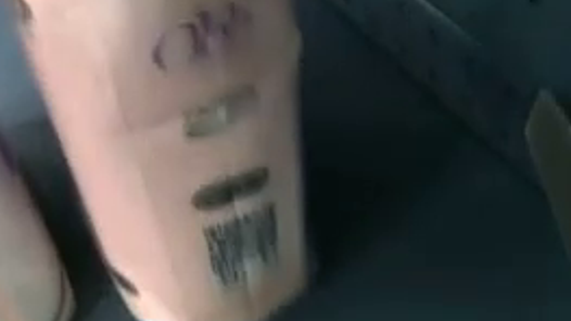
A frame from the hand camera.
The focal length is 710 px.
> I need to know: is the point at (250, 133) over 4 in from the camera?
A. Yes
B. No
A. Yes
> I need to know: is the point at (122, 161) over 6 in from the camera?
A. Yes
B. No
A. Yes
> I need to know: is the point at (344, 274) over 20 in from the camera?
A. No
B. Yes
A. No
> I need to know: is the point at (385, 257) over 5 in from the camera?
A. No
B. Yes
B. Yes
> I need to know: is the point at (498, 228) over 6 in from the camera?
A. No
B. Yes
B. Yes
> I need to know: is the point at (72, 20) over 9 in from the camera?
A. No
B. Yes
A. No
